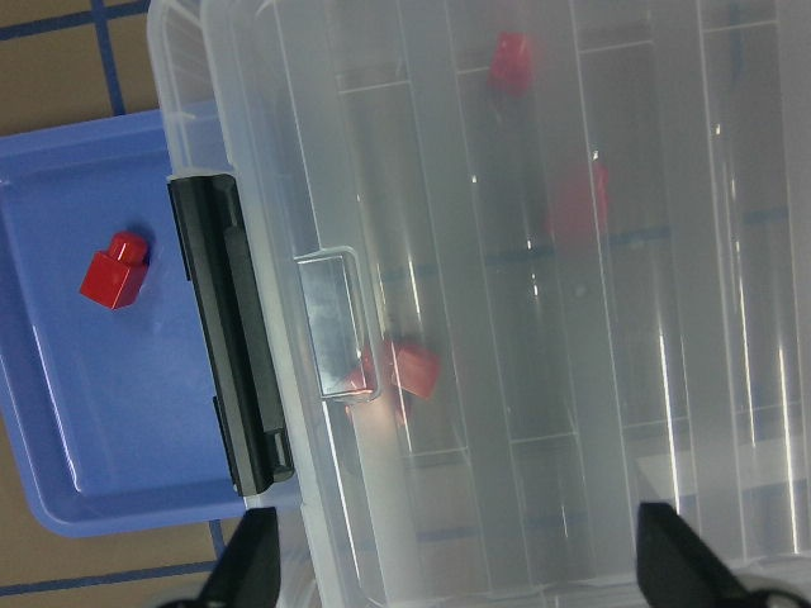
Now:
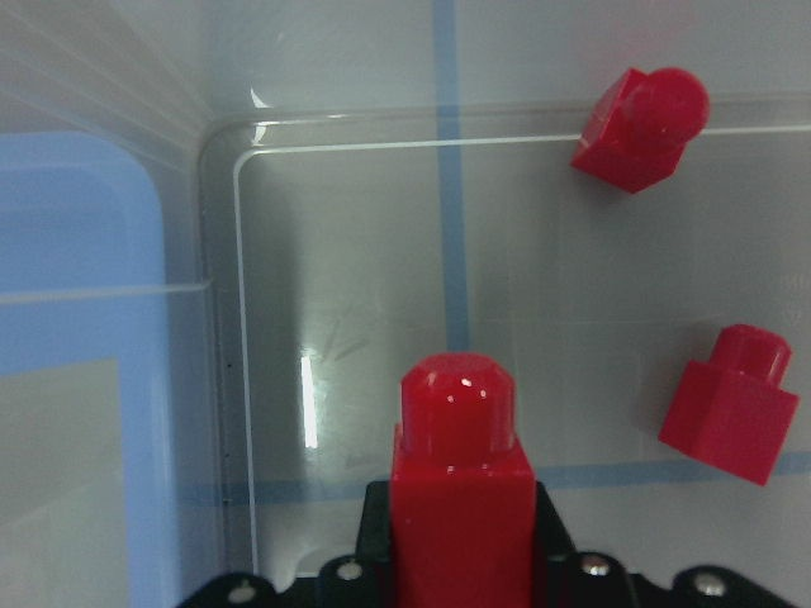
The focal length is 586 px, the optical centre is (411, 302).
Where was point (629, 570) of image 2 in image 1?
on the gripper
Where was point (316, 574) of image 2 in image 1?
on the gripper
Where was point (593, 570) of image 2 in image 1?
on the gripper
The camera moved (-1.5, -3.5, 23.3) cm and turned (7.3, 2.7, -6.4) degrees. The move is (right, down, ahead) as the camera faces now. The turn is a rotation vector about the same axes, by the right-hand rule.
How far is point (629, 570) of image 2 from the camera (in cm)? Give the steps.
In image 1: it moves with the camera, so can't triangulate
Depth by eye: about 11.0 cm
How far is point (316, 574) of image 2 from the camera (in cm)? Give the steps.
In image 1: it moves with the camera, so can't triangulate
Depth by eye: about 11.3 cm
